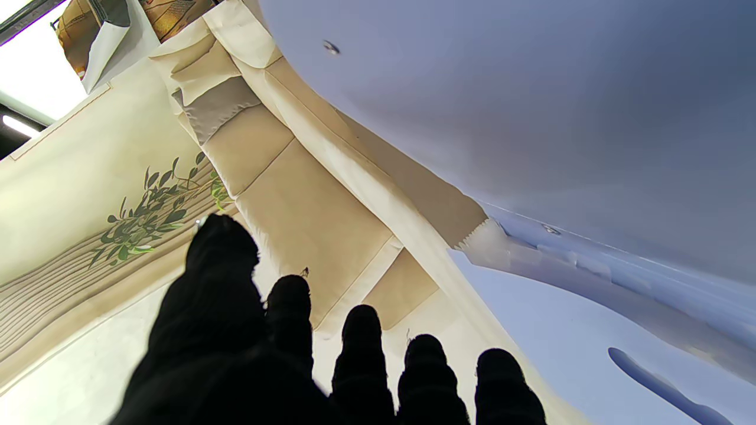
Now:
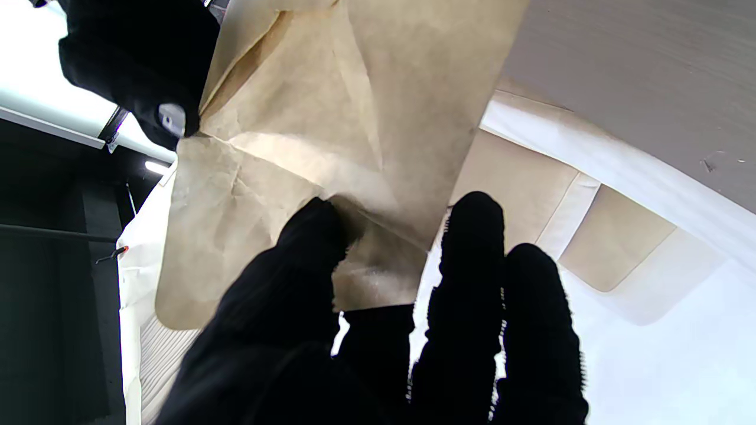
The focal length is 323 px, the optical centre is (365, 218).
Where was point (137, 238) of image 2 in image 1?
out of view
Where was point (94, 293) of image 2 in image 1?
out of view
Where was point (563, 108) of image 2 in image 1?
[395, 182]
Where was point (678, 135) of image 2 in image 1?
[443, 226]
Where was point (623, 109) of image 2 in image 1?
[419, 198]
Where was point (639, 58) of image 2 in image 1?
[417, 171]
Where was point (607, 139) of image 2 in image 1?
[416, 214]
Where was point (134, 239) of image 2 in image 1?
out of view
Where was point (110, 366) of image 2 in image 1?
out of view
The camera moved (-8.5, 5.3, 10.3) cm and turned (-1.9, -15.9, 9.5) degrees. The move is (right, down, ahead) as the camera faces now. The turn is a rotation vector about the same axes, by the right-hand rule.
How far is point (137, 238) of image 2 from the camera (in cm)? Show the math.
Same point in image 1: out of view, so can't triangulate
Estimated depth ≈ 119.5 cm
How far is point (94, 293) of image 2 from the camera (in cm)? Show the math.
Same point in image 1: out of view, so can't triangulate
Estimated depth ≈ 219.4 cm
